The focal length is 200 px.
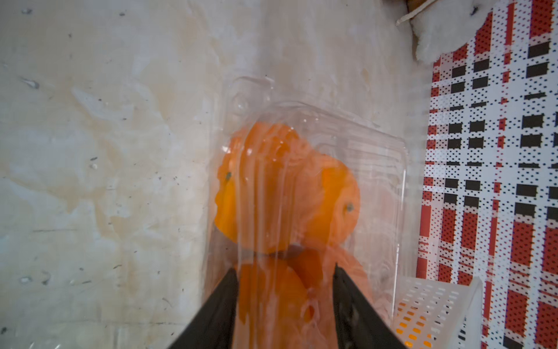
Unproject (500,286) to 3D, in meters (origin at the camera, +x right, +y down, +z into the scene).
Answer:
(0.395, 0.193, 0.351)

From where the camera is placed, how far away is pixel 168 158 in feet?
0.43

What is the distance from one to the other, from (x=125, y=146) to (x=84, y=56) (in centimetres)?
4.7

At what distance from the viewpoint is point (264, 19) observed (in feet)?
0.55

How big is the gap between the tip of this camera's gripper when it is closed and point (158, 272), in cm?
9.1

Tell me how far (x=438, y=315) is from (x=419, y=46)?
1.168 ft

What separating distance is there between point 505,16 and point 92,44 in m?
0.58

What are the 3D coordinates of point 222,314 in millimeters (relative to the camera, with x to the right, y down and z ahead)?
(-21, 48, 70)

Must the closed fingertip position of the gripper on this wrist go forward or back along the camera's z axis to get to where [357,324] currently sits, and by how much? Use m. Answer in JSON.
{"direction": "back", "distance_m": 0.027}

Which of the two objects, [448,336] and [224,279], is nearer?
[224,279]

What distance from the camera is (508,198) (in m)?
0.34

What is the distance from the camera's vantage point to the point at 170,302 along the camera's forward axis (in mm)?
136

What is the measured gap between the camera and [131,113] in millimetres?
118

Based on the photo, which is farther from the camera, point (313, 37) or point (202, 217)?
point (313, 37)

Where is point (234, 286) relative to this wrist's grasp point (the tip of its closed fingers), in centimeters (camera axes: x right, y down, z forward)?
(-2.1, -0.3, -0.8)

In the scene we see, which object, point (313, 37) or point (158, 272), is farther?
point (313, 37)

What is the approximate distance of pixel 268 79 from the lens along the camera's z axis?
0.17 m

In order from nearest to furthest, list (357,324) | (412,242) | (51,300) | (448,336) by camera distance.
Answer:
(357,324), (51,300), (448,336), (412,242)

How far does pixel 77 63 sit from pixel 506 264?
600mm

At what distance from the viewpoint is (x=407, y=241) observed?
0.36 metres

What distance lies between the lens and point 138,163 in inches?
4.78

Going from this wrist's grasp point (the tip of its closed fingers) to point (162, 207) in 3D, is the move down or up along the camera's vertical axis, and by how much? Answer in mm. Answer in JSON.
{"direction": "up", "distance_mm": 28}

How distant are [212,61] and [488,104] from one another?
1.609 feet

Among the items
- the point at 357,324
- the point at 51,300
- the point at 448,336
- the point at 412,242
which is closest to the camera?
the point at 357,324

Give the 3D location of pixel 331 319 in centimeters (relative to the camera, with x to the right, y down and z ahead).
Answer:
(2.8, 7.6, 10.7)

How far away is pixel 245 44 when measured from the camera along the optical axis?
6.21 inches

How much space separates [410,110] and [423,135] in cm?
7.4
